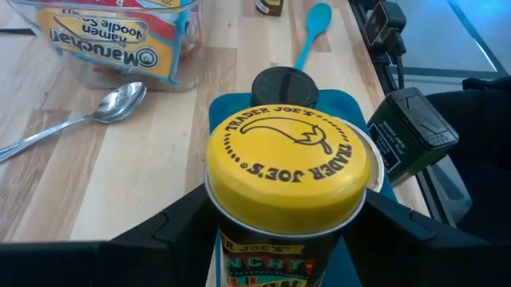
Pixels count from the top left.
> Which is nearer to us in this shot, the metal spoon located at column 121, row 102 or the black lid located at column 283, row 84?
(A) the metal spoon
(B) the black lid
(B) the black lid
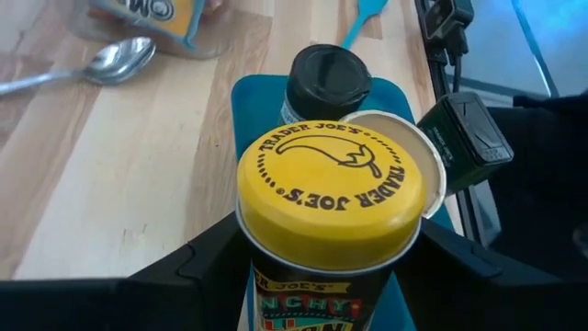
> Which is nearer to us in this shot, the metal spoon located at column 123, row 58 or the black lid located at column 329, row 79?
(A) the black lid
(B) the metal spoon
(A) the black lid
